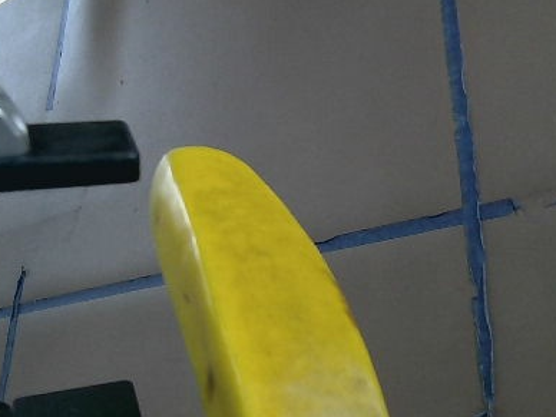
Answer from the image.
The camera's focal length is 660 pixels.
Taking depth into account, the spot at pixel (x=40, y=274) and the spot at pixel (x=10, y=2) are 39 cm apart.
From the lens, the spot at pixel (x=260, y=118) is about 50 cm away.
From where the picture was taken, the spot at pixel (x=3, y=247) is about 61 cm away.
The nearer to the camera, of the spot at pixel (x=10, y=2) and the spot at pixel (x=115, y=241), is the spot at pixel (x=115, y=241).
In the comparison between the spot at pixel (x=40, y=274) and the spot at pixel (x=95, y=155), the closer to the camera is the spot at pixel (x=95, y=155).
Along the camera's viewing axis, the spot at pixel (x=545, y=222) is 35 cm out.
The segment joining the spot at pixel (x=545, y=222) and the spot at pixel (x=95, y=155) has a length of 26 cm.
